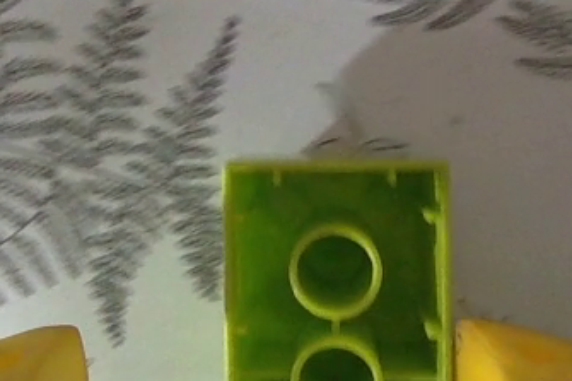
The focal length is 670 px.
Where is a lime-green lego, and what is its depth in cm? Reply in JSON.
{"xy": [337, 248], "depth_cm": 10.0}
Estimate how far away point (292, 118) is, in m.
0.117
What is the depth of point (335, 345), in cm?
9.3
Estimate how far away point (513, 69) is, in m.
0.113
